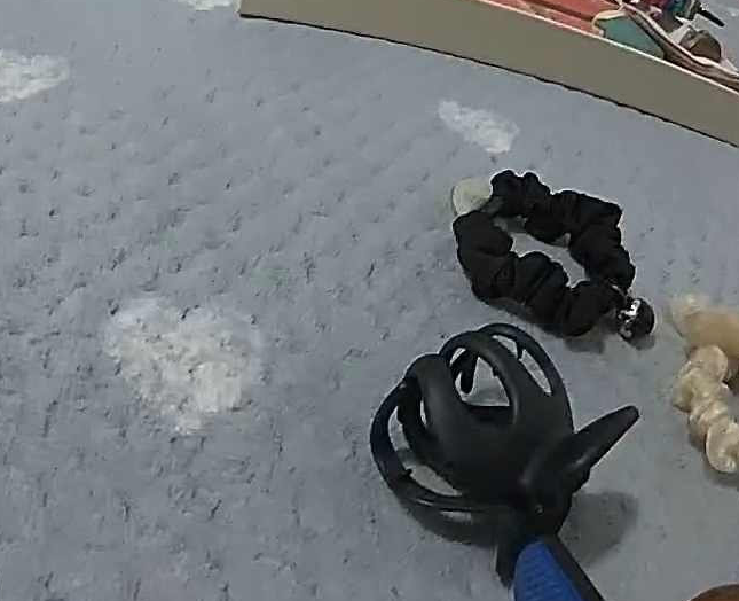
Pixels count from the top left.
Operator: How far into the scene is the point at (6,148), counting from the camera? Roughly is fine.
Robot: 0.20 meters
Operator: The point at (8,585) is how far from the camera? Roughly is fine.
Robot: 0.12 meters
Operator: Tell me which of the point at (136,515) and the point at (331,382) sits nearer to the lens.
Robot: the point at (136,515)
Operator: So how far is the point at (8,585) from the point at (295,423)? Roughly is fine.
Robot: 0.08 meters
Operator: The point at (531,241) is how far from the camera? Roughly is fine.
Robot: 0.24 meters
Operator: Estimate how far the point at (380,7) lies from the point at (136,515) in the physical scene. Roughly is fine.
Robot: 0.27 meters
